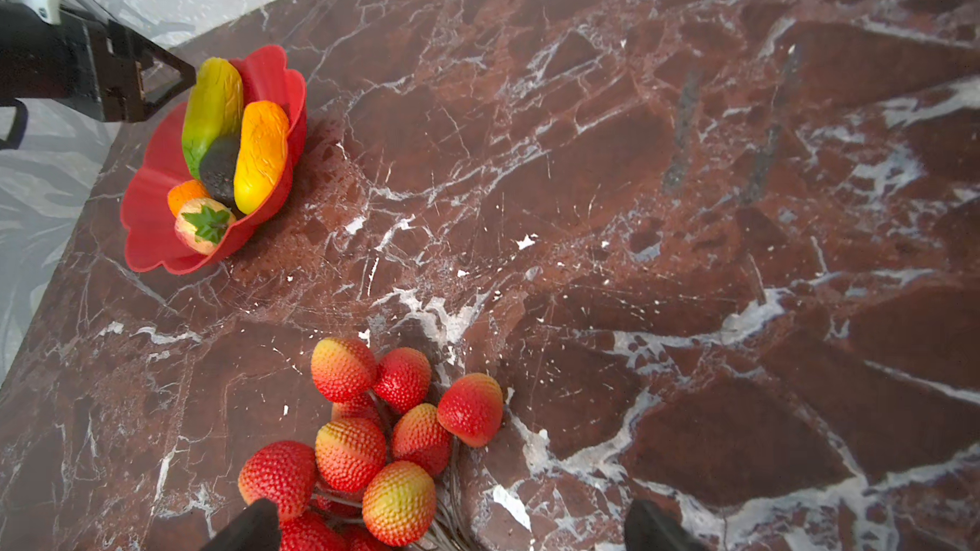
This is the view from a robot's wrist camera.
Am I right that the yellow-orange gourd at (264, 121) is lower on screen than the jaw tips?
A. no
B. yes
A.
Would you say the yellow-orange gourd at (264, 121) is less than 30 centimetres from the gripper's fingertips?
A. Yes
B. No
B.
